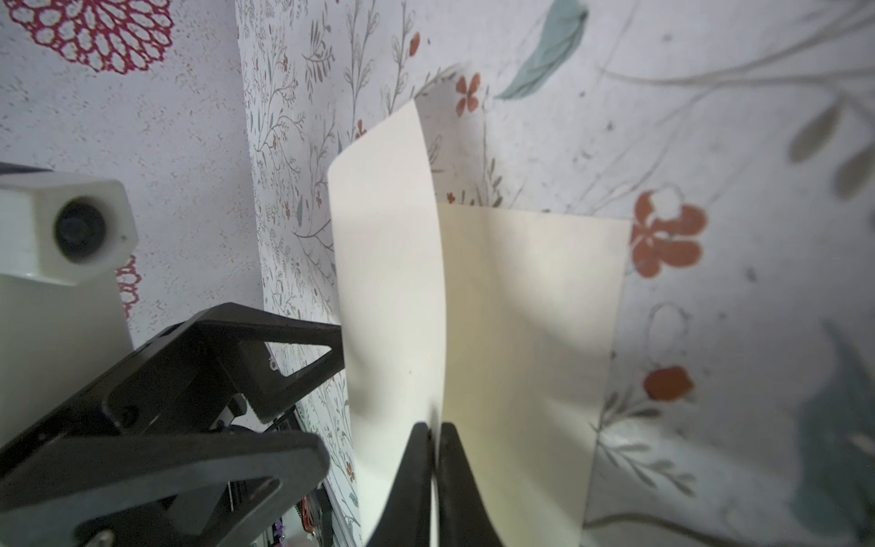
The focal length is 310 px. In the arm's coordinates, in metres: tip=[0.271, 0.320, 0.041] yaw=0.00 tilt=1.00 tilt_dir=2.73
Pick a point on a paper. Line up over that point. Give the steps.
Paper: at (487, 310)
Going straight down, the gripper lands at: (489, 413)
Error right in the picture ≈ -0.001 m
Error up in the picture ≈ 0.035 m
Picture right, in the arm's axes = (cos(yaw), sin(yaw)) = (cos(0.00), sin(0.00)) = (1.000, 0.000)
Picture up, in the arm's axes = (-sin(yaw), cos(yaw)) = (0.000, 1.000)
Move = error right · picture right + error up · picture up = -0.001 · (1.000, 0.000) + 0.035 · (0.000, 1.000) = (-0.001, 0.035) m
Goal = tip + move = (0.271, 0.320) + (-0.001, 0.035) = (0.270, 0.355) m
Distance to move = √((-0.001)² + 0.035²) = 0.035 m
Already lined up (within 0.02 m)? 0.035 ≥ 0.02, so no
